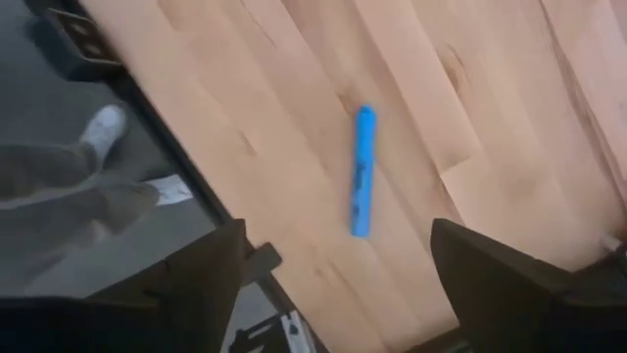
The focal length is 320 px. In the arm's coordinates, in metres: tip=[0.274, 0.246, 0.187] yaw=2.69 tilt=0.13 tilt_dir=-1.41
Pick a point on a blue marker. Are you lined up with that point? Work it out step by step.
Blue marker: pixel (366, 116)
Going straight down, the gripper lands at: (337, 145)
Gap right in the image ~ 0.025 m
Gap up in the image ~ 0.028 m
Image right, in the arm's axes = (cos(yaw), sin(yaw)) = (cos(2.69), sin(2.69)) = (-0.900, 0.436)
Image up, in the arm's axes = (-sin(yaw), cos(yaw)) = (-0.436, -0.900)
Move = gap right * image right + gap up * image up = 0.025 * (-0.900, 0.436) + 0.028 * (-0.436, -0.900) = (-0.035, -0.014) m
New position = tip + move = (0.274, 0.246) + (-0.035, -0.014) = (0.239, 0.232) m
Length of the move = sqrt((-0.035)**2 + (-0.014)**2) = 0.038 m
Lined up (within 0.02 m)? 0.038 >= 0.02, so no
